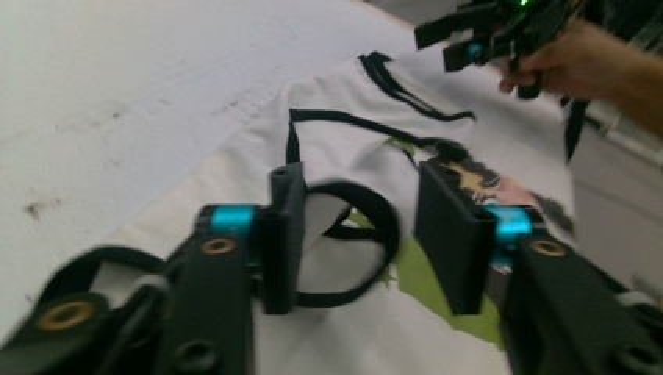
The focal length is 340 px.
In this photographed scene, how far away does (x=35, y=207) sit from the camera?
152 millimetres

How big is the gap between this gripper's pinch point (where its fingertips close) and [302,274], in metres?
0.068

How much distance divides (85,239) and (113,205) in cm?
2.1

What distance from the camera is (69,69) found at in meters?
0.222

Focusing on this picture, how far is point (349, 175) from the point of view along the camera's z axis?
227mm

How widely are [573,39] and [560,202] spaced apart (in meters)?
0.165

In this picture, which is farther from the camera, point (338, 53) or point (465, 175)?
point (338, 53)

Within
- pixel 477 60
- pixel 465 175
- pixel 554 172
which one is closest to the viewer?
pixel 465 175

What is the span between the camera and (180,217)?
170 mm

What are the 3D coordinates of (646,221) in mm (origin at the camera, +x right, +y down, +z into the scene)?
(1598, 170, 1710)

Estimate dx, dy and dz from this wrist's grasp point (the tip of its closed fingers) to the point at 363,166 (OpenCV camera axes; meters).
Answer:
(0.013, -0.022, 0.125)

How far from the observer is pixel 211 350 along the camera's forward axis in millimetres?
47

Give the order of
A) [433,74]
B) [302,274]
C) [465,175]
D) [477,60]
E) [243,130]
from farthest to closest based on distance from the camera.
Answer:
[433,74] > [477,60] > [465,175] > [243,130] > [302,274]

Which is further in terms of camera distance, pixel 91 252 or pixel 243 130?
pixel 243 130

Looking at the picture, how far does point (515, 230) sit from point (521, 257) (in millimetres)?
12

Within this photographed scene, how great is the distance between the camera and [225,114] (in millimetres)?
237

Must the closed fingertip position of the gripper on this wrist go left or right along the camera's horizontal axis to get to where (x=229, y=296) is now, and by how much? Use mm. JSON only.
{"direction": "left", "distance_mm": 27}

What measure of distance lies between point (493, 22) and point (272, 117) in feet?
0.755

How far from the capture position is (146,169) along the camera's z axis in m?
0.184

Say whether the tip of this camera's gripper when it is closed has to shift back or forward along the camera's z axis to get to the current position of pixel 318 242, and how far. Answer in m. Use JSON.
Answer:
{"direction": "forward", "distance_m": 0.068}

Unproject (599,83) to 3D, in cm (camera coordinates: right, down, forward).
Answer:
(27.4, -10.6, 34.4)

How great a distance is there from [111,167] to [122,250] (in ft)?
0.220

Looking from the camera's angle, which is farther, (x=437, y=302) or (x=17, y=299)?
(x=437, y=302)

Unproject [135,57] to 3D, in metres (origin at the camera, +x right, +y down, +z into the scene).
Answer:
(-0.148, -0.098, 0.253)

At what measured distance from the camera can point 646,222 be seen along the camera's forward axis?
170.1 cm

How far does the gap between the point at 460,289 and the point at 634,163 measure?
9.467ft

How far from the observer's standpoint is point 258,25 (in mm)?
358
